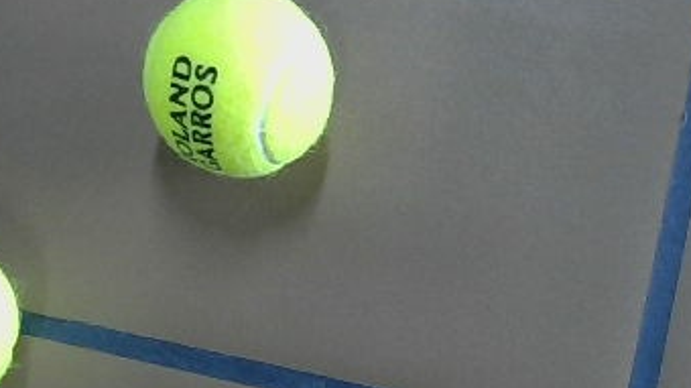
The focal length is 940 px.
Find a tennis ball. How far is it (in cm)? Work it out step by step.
Location: (234, 61)
Endpoints: (143, 81), (332, 81)
Size in pixels = 332 - 143 = 189 px
Actual size ≈ 6.5 cm
Depth = focal length * actual size / size in pixels = 940 * 6.5 / 189 = 32.3 cm
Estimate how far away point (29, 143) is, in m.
0.38
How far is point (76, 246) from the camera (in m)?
0.37
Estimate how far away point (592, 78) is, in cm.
36.4
